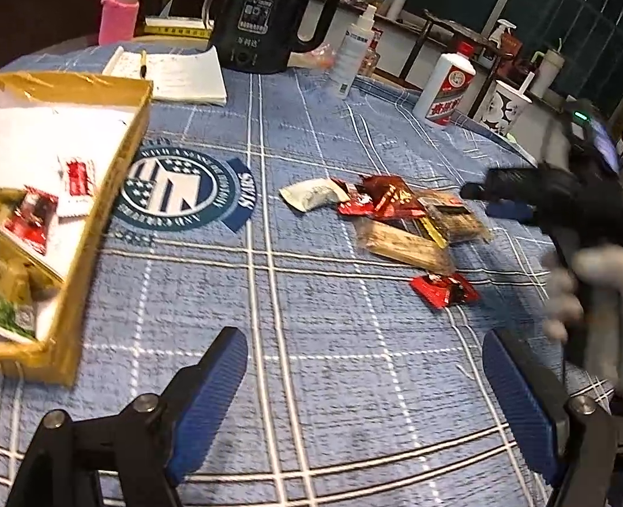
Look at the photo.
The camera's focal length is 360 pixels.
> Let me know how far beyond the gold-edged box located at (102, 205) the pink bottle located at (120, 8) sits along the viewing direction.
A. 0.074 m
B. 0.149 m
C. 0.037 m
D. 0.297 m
D
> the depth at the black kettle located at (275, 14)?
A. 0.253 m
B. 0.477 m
B
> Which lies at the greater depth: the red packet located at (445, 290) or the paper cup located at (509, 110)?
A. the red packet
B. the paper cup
B
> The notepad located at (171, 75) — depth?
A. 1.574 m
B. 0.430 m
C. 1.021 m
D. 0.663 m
B
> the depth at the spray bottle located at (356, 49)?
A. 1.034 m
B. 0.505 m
B
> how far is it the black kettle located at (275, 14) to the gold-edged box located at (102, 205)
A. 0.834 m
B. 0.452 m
B
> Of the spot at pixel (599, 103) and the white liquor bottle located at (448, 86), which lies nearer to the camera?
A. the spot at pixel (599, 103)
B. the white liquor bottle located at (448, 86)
B
